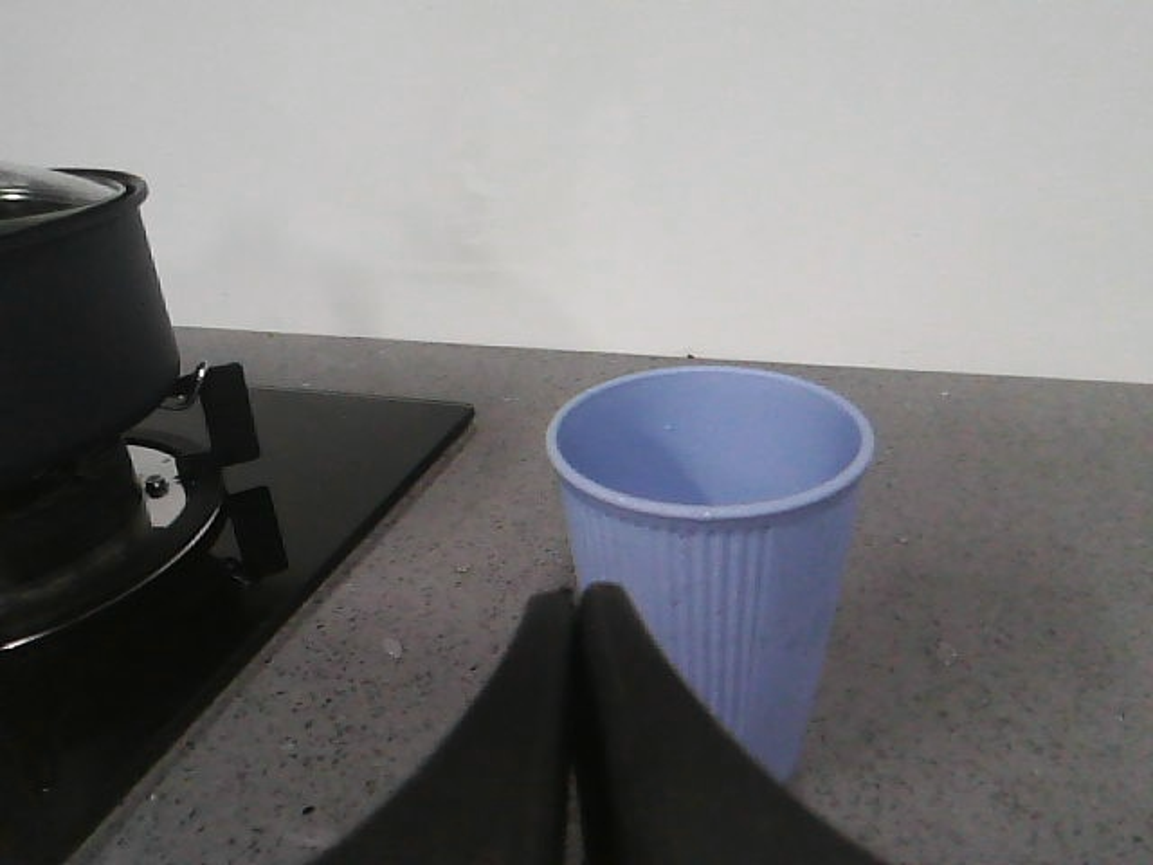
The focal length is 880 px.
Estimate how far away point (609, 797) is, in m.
0.074
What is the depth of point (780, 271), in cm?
51.0
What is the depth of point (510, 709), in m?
0.083
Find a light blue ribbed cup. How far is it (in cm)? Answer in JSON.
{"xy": [710, 541], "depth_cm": 19.4}
